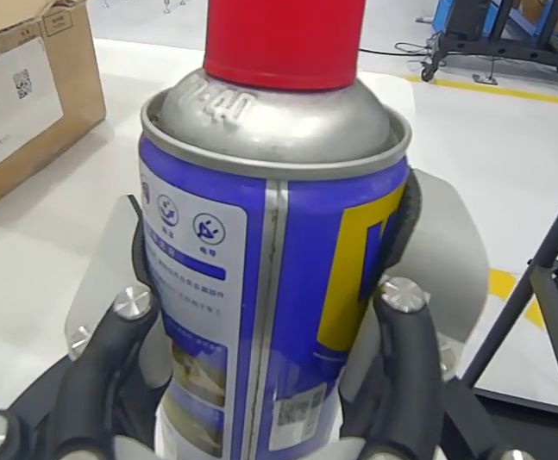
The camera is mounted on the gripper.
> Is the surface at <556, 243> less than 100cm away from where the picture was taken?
Yes
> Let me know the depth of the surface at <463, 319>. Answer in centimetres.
9.2cm
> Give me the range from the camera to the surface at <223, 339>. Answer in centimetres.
9.7cm
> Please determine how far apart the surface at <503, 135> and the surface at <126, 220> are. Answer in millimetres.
2075mm
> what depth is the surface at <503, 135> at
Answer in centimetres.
185.6cm
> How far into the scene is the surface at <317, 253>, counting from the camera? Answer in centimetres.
8.6cm
